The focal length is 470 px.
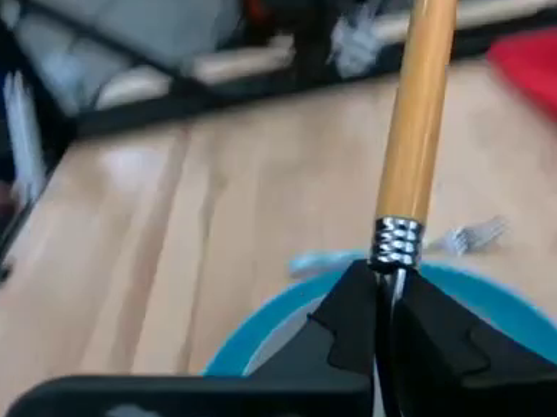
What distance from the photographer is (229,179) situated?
0.515 m

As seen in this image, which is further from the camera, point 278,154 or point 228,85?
point 228,85

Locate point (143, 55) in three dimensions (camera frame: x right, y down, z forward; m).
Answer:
(-0.163, -0.187, 0.582)

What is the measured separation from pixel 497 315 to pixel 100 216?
414 mm

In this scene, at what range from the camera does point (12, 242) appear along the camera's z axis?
0.536 meters

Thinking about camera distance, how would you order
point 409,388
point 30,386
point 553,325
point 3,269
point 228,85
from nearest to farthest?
1. point 409,388
2. point 553,325
3. point 30,386
4. point 3,269
5. point 228,85

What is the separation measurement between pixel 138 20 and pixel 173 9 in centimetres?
25.1

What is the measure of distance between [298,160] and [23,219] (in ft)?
1.057

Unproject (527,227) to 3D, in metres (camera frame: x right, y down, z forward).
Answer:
(0.203, 0.016, 0.358)

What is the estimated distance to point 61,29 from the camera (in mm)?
558

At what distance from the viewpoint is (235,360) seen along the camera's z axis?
0.317 m

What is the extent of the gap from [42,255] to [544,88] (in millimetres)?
549

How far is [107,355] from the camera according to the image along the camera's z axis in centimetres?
38.7

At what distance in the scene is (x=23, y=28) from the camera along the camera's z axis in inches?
22.19

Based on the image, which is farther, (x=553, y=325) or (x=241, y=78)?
(x=241, y=78)

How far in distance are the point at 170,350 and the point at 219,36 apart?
250.3cm

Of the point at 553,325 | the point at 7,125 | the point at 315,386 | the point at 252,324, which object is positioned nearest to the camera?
the point at 315,386

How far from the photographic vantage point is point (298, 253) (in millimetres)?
408

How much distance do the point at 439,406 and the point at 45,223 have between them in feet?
1.824

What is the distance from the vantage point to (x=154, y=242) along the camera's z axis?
1.545 feet

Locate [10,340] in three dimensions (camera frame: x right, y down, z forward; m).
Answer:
(-0.228, 0.113, 0.428)

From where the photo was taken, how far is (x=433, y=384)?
0.064 metres

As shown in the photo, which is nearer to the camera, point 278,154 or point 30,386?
point 30,386
